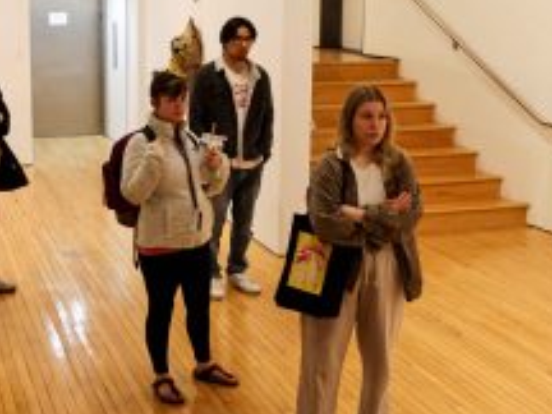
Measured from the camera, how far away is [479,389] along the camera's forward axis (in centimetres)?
489

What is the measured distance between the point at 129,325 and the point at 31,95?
6268 mm

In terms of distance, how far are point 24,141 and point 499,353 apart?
6560mm

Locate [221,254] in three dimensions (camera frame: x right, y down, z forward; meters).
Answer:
(-0.39, 0.32, 6.81)

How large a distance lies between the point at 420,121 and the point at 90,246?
3.49 m

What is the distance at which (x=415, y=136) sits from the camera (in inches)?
353

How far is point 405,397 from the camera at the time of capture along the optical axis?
474 cm

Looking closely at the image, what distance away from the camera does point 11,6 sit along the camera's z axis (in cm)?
1003

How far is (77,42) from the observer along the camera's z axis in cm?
1168

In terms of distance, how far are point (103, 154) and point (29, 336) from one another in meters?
5.91

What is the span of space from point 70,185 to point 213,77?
403 cm

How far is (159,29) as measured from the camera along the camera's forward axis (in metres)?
10.1

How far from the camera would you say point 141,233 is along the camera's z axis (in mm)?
4171

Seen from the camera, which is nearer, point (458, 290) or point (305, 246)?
point (305, 246)

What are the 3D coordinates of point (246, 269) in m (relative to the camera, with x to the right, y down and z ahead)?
(-0.20, 0.40, 6.49)

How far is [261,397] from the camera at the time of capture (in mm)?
4645

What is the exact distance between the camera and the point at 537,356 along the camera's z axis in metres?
5.40

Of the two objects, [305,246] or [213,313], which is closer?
[305,246]

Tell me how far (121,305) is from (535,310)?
97.1 inches

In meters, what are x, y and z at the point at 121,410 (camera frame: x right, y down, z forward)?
(-0.70, 0.91, 4.43)
